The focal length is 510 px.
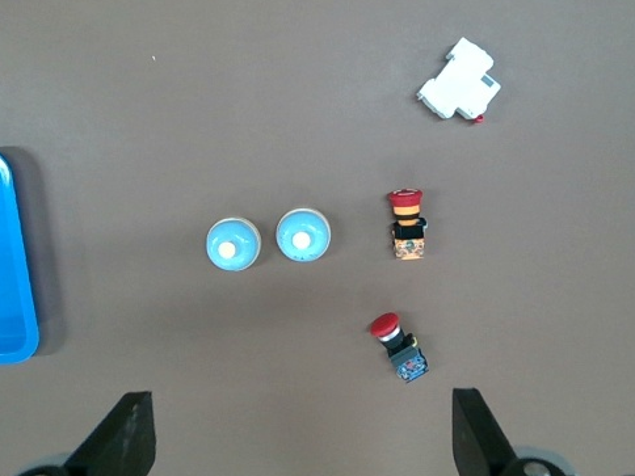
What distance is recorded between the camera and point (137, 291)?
639mm

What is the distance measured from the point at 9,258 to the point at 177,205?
0.225 meters

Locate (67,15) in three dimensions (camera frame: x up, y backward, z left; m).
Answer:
(0.257, -0.579, 0.288)

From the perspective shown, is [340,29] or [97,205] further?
[97,205]

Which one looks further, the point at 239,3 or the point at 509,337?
the point at 509,337

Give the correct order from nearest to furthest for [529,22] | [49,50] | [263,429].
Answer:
[529,22] < [49,50] < [263,429]

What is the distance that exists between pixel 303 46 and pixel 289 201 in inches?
7.01

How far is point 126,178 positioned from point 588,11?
0.562m

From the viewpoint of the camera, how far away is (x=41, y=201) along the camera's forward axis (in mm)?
626

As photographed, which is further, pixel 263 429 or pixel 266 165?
pixel 263 429

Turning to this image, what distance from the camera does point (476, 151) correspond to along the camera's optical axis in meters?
0.574

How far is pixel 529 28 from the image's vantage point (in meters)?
0.542

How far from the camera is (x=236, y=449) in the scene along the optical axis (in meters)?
0.672

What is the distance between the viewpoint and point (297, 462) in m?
0.669

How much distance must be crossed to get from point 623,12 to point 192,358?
2.121ft

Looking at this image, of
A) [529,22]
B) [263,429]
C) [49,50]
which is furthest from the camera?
[263,429]

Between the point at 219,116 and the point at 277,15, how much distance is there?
0.132m

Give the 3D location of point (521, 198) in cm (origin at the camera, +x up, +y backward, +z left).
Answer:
(4.6, -58.0, -23.8)

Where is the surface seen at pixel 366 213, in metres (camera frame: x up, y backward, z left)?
(0.030, -0.598, -0.058)

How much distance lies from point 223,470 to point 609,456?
0.493 metres

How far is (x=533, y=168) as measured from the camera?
572 millimetres

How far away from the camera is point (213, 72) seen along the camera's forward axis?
580 millimetres

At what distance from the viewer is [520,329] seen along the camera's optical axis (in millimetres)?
611
